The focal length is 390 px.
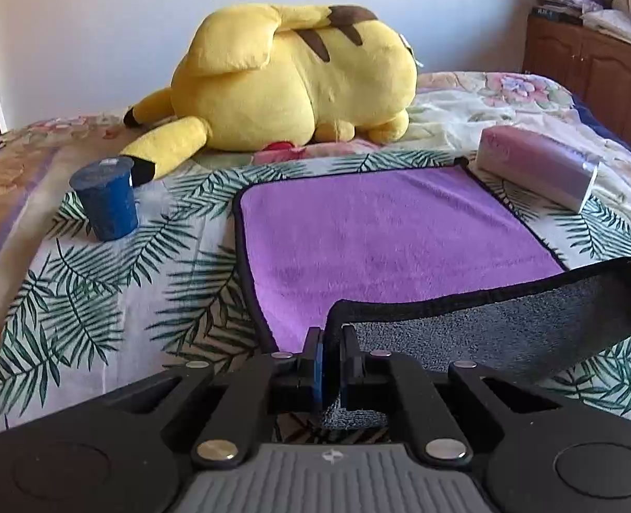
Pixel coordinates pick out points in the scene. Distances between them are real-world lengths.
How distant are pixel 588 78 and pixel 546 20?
38.0 centimetres

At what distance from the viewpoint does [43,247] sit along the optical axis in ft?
1.08

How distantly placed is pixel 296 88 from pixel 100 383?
45.4 cm

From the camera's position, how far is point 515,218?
0.37 m

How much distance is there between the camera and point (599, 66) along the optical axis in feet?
3.65

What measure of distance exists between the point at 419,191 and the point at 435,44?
144.3 centimetres

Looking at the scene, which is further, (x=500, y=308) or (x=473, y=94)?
(x=473, y=94)

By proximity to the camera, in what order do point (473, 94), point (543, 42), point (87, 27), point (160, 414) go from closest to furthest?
point (160, 414)
point (473, 94)
point (87, 27)
point (543, 42)

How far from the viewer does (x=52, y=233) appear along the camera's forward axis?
346 millimetres

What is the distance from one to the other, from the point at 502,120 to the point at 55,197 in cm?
80.3

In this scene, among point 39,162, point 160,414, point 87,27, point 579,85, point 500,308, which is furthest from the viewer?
point 579,85

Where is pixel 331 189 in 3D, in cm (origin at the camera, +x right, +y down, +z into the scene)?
(1.7, -7.3, 41.5)

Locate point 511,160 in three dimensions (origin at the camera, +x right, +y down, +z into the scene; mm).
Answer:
(243, -119, 430)

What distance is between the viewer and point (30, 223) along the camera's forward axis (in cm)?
38.8

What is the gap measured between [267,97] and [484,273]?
369mm

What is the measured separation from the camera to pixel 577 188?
37.5 centimetres

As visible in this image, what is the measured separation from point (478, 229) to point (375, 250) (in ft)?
0.36

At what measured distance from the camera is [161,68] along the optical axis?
1343 millimetres

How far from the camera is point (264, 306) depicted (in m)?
0.28

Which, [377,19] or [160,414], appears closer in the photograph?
[160,414]

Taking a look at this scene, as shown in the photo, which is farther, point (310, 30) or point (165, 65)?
point (165, 65)

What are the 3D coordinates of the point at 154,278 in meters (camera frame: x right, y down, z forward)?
(-0.136, 0.019, 0.307)

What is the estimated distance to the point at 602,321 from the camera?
0.612 ft
